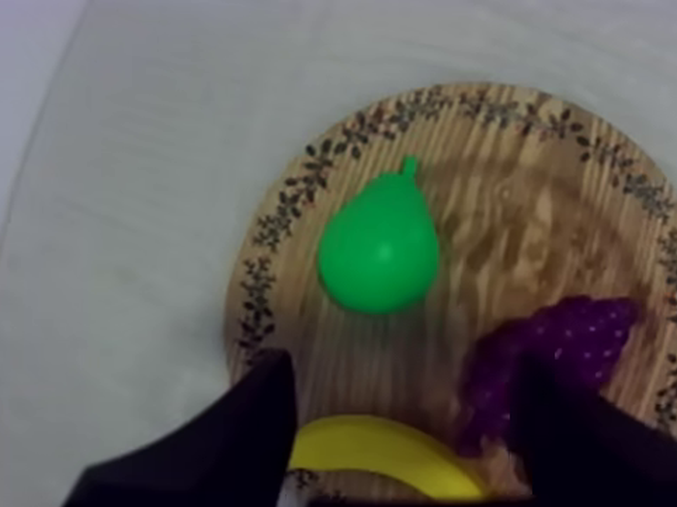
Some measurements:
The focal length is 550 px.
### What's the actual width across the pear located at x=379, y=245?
0.067 m

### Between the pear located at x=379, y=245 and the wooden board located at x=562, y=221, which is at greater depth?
the wooden board

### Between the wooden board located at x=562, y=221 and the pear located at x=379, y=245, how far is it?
0.130 m

